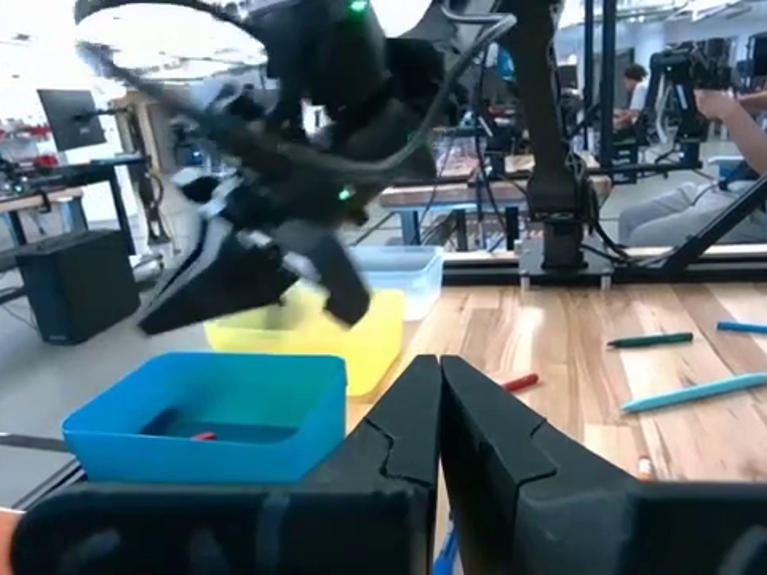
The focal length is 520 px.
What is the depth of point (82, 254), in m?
3.077
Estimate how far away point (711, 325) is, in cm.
56.6
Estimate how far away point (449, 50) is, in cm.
30.3
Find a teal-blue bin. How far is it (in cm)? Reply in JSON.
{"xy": [211, 417], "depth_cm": 47.1}
